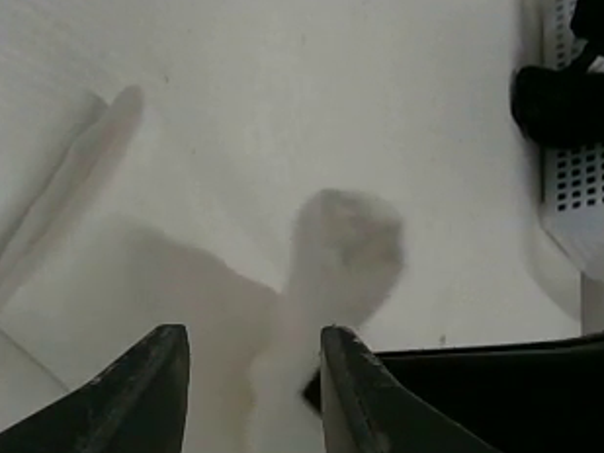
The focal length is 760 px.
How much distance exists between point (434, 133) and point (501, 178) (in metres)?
0.14

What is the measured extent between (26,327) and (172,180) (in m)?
0.08

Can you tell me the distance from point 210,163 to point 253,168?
2.9 centimetres

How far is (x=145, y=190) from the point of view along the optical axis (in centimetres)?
27.0

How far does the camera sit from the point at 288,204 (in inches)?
13.91

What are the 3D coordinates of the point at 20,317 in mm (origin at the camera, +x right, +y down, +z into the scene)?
(-84, 27, 223)

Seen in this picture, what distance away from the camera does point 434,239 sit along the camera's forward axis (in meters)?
0.50

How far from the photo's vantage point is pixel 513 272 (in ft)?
2.07

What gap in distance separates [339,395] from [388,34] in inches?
15.10

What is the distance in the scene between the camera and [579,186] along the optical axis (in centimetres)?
68.5

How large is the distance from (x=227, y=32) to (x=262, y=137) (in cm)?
4.8

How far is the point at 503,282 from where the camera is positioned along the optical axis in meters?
0.61

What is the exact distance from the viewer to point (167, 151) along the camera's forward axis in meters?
0.28

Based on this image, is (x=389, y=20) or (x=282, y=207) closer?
(x=282, y=207)

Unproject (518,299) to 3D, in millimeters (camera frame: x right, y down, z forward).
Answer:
(179, 61, 635)

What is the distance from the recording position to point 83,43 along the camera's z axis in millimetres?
256

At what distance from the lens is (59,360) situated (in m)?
0.23

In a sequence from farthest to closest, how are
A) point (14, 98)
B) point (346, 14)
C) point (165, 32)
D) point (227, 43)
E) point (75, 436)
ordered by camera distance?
point (346, 14) → point (227, 43) → point (165, 32) → point (14, 98) → point (75, 436)

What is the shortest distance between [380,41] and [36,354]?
0.30 meters

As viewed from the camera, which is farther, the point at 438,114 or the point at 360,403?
the point at 438,114

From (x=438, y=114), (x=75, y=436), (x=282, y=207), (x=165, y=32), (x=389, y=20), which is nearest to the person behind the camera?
(x=75, y=436)

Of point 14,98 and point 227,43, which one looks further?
point 227,43

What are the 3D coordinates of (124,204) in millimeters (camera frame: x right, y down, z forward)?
(-61, -8, 260)
